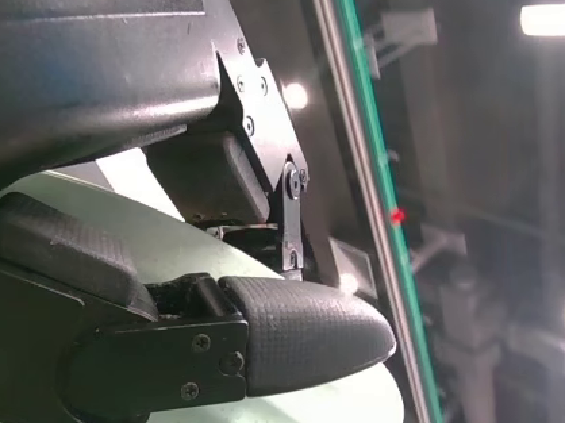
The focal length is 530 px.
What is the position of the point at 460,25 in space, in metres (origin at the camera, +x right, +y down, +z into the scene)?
(0.974, -1.025, 3.111)

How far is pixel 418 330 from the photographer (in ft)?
13.881

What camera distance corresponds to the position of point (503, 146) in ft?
10.652

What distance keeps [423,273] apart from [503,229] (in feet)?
2.556

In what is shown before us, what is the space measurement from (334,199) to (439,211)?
0.878 metres

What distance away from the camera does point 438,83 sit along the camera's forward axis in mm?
3343

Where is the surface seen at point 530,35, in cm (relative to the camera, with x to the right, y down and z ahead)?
(126.3, -89.4, 290.5)

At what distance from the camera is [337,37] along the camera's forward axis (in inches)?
133.24

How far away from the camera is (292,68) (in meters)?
3.955

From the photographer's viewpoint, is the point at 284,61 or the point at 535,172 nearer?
the point at 535,172

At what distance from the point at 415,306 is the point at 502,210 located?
1.100 meters

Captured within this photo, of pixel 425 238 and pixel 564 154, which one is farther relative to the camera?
pixel 425 238

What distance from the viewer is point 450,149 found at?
3.484 metres

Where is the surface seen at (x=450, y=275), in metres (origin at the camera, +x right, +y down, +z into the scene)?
(1.203, 0.462, 3.911)

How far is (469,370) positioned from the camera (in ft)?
13.712

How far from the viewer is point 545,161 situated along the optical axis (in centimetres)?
312.2

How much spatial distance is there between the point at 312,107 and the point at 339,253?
127.0 centimetres

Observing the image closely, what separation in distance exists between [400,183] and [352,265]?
3.094 feet

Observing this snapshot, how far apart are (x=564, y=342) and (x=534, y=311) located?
26.0 cm

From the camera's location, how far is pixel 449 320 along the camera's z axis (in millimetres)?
4104
